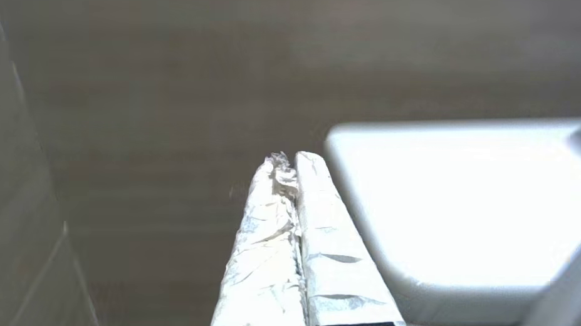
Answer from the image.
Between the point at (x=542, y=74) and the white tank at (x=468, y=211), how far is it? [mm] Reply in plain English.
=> About 301 millimetres.
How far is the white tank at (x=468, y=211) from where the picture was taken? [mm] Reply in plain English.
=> Somewhere near 225 millimetres.
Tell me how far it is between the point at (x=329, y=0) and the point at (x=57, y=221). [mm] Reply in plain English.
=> Straight line: 377 millimetres.
